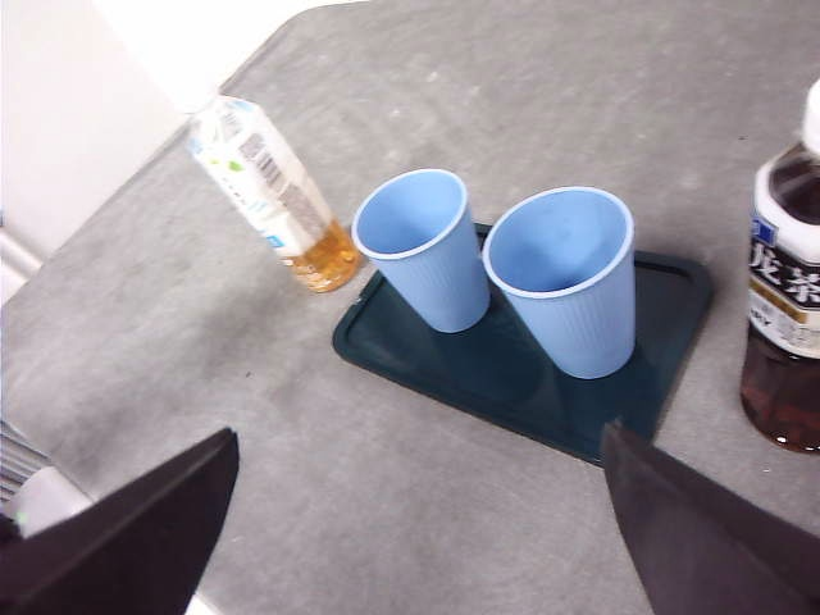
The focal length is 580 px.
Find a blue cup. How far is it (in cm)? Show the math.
Location: (414, 229)
Endpoints: (400, 176), (436, 330)
Size in pixels = √((436 − 400)² + (330 − 176)²) = 158 px
Actual size ≈ 11.9 cm
Depth = focal length × actual size / size in pixels = 580 × 11.9 / 158 = 43.7 cm
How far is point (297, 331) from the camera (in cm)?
52.5
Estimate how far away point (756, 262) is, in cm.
23.2
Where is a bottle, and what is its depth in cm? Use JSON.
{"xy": [235, 141], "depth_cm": 41.1}
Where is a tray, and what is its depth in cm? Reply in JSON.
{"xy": [488, 370], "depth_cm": 41.6}
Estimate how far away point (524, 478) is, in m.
0.36
